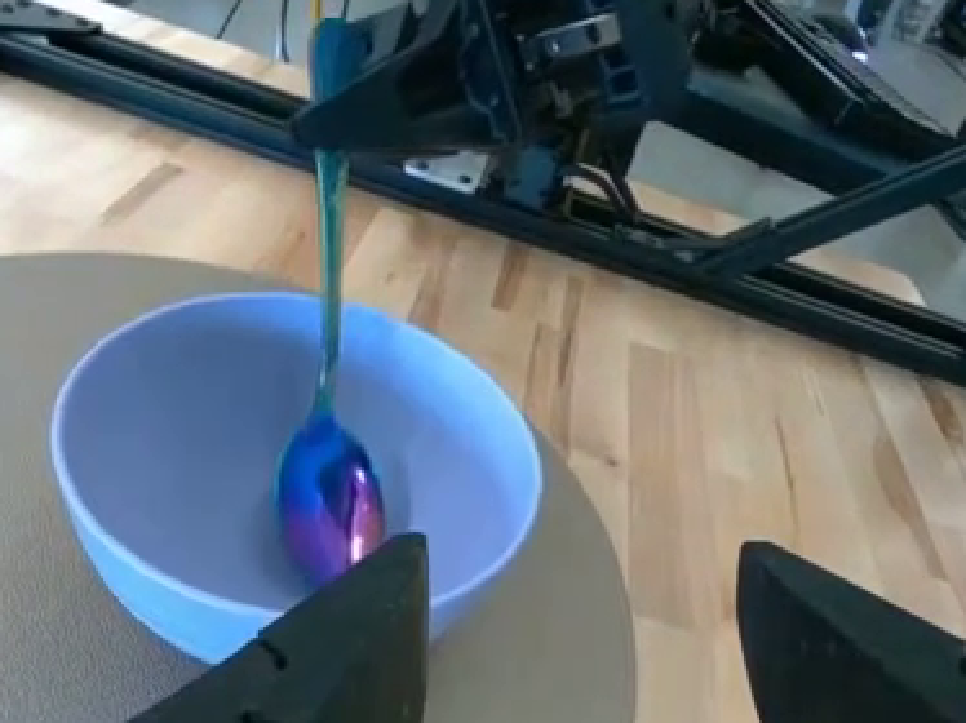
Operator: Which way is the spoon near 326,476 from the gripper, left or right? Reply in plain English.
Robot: Pretty sure it's left.
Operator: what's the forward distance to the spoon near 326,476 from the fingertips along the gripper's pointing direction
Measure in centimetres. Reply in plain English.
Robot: About 17.2 cm, forward only.
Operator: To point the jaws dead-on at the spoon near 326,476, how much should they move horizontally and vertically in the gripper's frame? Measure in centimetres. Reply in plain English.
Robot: You'd move 7.8 cm to the left and 6.0 cm down.
